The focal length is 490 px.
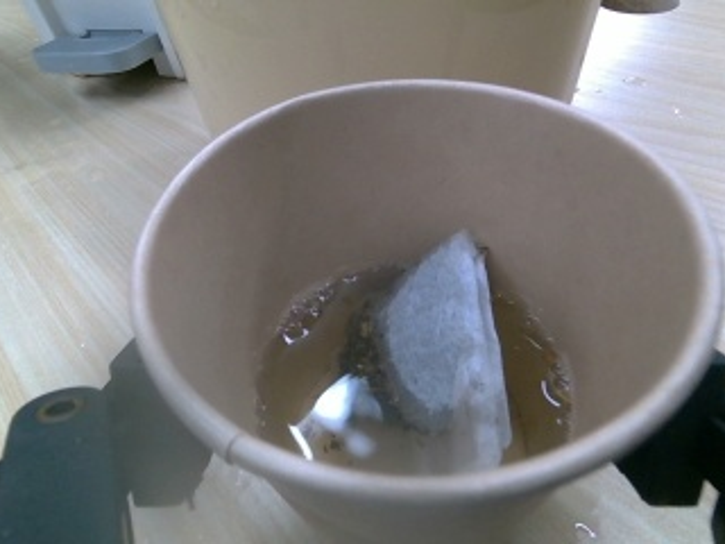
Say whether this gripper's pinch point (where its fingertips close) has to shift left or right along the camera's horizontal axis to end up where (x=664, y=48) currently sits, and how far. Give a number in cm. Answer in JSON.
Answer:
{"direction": "right", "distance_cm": 16.4}

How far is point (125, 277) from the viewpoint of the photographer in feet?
0.592

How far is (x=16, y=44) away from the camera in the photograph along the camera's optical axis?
0.383 m

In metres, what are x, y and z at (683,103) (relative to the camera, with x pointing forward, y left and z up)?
(0.236, -0.152, 0.080)

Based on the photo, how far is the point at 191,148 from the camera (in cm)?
24.4

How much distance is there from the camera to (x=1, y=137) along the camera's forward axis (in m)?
0.272

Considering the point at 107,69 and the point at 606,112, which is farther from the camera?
the point at 107,69

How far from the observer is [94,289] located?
6.97 inches

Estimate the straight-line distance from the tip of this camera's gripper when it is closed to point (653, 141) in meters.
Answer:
0.170

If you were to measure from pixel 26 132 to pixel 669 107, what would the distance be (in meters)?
0.338

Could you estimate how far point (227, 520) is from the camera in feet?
0.382

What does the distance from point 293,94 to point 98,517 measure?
0.108 metres

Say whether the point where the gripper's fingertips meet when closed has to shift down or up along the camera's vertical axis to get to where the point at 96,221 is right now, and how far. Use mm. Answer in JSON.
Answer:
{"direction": "up", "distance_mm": 30}

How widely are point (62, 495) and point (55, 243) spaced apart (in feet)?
0.584

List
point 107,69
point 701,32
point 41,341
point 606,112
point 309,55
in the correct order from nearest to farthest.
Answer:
point 309,55 < point 41,341 < point 606,112 < point 107,69 < point 701,32

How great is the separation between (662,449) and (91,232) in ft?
0.680

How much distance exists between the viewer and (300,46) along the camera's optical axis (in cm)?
12.0

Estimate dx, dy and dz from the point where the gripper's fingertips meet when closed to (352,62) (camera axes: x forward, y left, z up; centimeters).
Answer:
(0.8, 0.9, 6.0)

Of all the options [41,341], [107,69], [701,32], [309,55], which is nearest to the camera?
[309,55]

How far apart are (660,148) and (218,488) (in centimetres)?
21.4

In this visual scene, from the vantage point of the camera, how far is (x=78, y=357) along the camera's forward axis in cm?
15.5

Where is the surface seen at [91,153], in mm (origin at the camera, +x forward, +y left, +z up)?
(249, 139, 61)

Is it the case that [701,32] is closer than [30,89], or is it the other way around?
[701,32]

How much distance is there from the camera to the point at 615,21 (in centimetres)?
31.3

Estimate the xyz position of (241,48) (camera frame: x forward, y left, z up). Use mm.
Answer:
(125, 31, 57)

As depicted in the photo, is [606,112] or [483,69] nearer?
[483,69]

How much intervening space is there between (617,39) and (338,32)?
0.823ft
